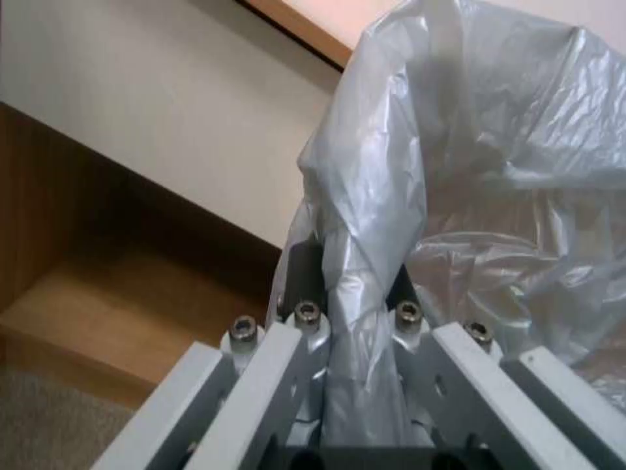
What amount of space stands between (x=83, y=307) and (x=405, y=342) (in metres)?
0.486

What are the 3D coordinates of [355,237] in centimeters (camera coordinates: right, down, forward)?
(1.4, 0.1, 10.4)

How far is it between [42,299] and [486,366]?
52.6 cm

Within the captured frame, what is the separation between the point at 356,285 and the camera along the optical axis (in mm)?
102

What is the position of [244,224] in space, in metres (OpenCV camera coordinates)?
(-0.069, -0.006, 0.324)

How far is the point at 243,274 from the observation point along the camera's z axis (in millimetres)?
649

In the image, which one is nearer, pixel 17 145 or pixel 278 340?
pixel 278 340

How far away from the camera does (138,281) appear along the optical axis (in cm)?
51.3

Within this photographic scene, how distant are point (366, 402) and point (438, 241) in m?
0.109

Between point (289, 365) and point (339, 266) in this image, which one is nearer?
point (289, 365)

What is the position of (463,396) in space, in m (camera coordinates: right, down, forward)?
(0.037, 0.030, 0.076)

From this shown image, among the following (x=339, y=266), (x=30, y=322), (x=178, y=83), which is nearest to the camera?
(x=339, y=266)

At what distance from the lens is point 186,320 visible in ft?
1.660

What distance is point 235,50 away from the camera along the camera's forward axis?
0.878 ft

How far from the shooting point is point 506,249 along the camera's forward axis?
0.172 m

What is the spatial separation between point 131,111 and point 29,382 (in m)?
0.322

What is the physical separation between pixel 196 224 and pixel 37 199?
30.8cm

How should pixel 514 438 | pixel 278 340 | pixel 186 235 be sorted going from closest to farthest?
pixel 514 438 < pixel 278 340 < pixel 186 235

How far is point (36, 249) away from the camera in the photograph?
40.8 cm

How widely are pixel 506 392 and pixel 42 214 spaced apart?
0.511 meters

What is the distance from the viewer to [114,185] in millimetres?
583

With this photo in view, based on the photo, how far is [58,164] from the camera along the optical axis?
39.6cm

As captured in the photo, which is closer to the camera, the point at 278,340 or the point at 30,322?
the point at 278,340
